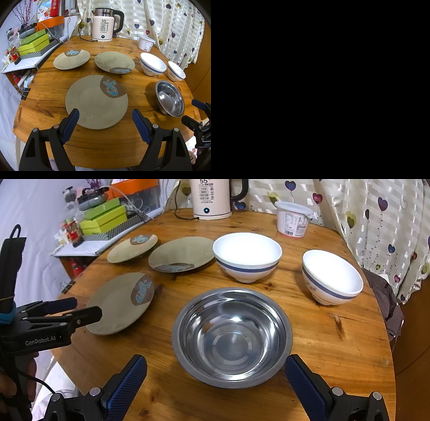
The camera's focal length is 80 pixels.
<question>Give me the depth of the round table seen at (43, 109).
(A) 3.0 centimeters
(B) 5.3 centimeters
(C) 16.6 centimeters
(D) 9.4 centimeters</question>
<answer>C</answer>
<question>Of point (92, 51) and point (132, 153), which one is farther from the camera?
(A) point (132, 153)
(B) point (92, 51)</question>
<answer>B</answer>
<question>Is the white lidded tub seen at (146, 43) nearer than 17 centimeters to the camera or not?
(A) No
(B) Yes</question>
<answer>A</answer>
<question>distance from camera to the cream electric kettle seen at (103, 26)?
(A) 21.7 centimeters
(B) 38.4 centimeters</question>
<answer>B</answer>
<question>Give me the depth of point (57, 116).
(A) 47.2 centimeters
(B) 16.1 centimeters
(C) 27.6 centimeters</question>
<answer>B</answer>
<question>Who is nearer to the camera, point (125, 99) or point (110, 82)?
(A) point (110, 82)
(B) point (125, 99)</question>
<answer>B</answer>
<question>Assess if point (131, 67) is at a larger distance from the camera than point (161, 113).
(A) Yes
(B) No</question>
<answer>A</answer>
